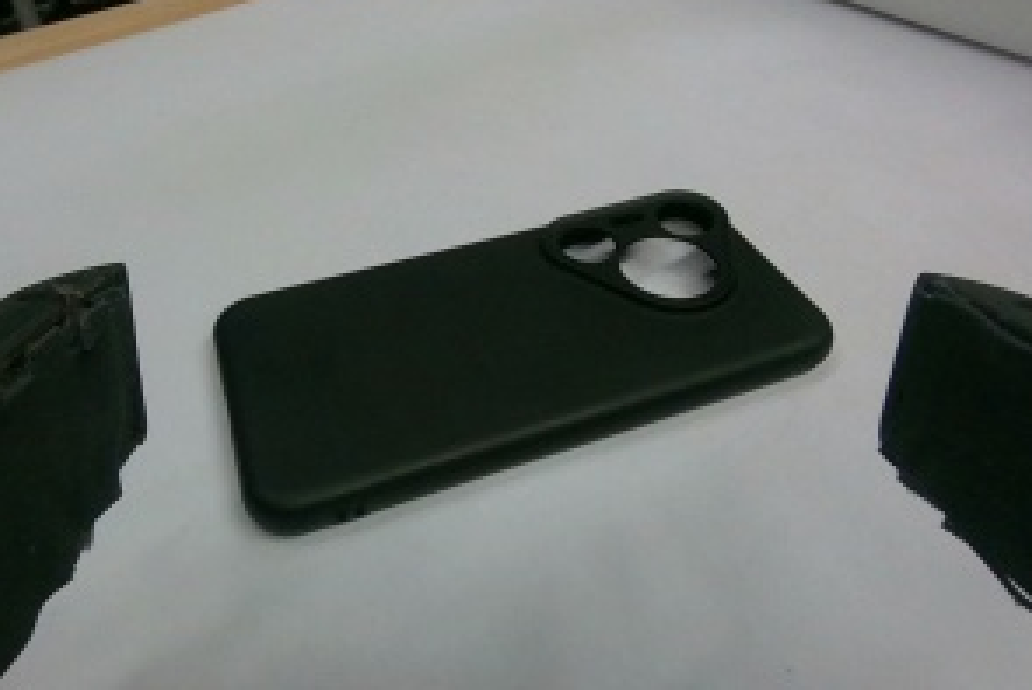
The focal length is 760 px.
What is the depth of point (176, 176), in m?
0.287
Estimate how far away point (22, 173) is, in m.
0.292
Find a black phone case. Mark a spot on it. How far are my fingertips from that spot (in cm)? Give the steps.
Where the fingertips would meet: pixel (510, 314), depth ≈ 11.2 cm
Black phone case: pixel (421, 369), depth ≈ 19.8 cm
Ahead = object depth - fingertip depth = 19.8 - 11.2 = 8.6 cm
Right of the fingertips ≈ -1.5 cm
Down from the fingertips ≈ 1.9 cm
Distance = √(ahead² + right² + down²) = √(8.6² + (-1.5)² + 1.9²) = 8.9 cm
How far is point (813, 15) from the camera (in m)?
0.387
